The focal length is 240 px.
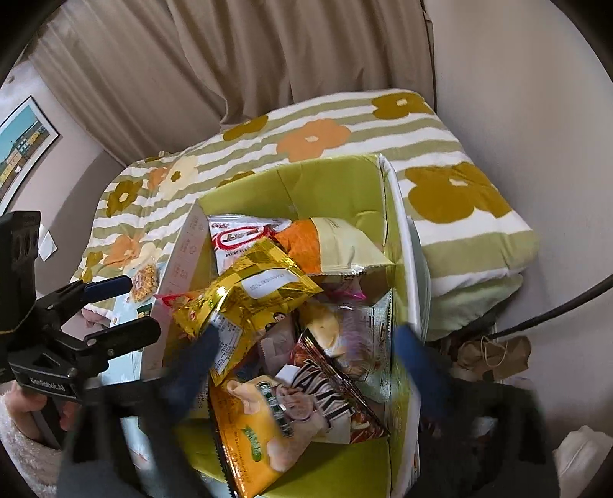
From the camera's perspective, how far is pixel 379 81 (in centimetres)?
91.5

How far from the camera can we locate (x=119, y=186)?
106.7cm

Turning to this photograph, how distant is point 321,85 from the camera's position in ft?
3.205

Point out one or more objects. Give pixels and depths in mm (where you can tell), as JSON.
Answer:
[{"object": "yellow chip bag", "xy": [249, 429]}, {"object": "brown paper bag", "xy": [494, 353], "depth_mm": 464}, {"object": "gold bag", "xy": [245, 299]}, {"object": "box", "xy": [337, 184], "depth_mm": 258}]

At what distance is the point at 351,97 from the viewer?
855 mm

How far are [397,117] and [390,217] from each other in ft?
2.395

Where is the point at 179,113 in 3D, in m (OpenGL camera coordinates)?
(-0.761, 0.893, -1.055)

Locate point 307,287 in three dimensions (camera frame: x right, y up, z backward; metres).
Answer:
(0.001, -0.020, -0.187)

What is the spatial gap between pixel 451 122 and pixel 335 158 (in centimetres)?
100.8

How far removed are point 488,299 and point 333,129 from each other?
0.758m

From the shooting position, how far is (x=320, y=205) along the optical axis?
0.945 feet

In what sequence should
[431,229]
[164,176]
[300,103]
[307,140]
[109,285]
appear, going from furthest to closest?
[164,176], [300,103], [307,140], [431,229], [109,285]

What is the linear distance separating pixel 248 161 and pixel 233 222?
2.217ft

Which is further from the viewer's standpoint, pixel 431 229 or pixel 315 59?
pixel 315 59

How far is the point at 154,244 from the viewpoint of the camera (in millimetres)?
791

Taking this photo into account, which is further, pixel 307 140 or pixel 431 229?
pixel 307 140

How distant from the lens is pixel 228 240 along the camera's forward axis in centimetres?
27.9

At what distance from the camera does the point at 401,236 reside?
171 mm
